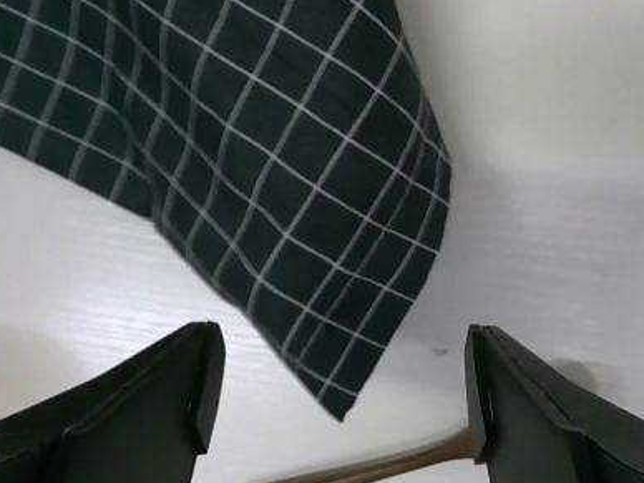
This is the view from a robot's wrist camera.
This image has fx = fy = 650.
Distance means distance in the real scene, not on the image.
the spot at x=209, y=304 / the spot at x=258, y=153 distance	9.5 cm
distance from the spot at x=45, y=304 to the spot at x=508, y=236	19.2 cm
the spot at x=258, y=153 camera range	19.4 cm
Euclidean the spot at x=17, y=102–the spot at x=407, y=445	20.5 cm
